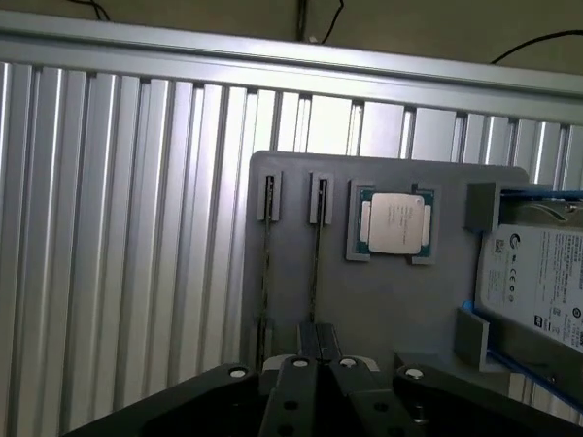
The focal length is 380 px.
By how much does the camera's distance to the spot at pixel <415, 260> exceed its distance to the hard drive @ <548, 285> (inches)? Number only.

2.5

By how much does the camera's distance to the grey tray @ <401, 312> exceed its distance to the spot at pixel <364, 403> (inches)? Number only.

7.9

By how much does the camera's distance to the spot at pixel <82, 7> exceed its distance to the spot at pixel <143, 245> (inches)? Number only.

31.9

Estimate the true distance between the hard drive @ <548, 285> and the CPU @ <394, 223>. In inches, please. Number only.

3.8

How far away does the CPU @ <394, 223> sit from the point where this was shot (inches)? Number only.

10.6

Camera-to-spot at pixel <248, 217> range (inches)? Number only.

11.1

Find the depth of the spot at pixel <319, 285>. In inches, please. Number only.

11.1

